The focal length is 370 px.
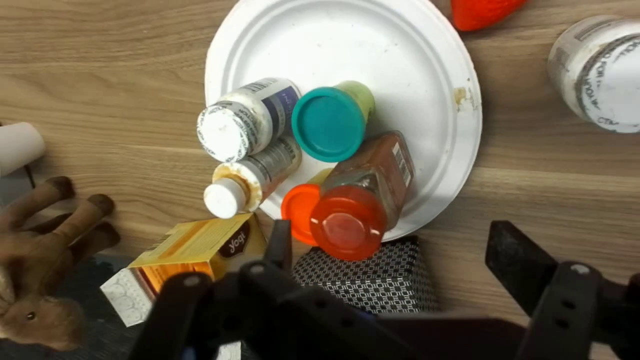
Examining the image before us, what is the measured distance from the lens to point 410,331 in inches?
3.54

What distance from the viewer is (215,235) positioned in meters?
0.353

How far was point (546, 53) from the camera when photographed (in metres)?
0.228

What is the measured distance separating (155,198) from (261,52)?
23.1 cm

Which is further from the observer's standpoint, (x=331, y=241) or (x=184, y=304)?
(x=331, y=241)

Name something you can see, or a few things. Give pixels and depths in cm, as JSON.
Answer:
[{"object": "white-capped orange-yellow bottle", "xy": [262, 172], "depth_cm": 26.4}, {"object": "orange-lidded tub", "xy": [298, 207], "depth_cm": 28.2}, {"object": "patterned black box", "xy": [370, 280], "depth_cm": 28.2}, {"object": "brown red-lidded spice jar", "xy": [385, 170], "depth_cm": 23.0}, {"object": "white plate", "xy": [405, 60], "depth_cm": 25.6}, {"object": "white pill bottle", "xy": [250, 112], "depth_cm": 23.9}]

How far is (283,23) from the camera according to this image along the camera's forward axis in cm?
27.1

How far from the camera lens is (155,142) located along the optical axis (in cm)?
38.4

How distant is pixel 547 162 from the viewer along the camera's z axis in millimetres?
255

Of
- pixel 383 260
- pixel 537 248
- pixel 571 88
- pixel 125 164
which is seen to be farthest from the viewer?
pixel 125 164

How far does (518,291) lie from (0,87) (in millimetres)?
567

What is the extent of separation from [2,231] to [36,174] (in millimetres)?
123

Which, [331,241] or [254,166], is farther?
[254,166]

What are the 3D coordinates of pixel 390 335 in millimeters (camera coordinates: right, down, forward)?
(15, 33, 79)

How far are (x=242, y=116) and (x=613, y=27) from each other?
7.70 inches

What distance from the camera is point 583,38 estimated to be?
0.180 metres

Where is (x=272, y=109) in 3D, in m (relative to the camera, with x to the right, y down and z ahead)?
(-0.035, -0.050, 0.255)

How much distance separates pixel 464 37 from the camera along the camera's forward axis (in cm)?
23.9
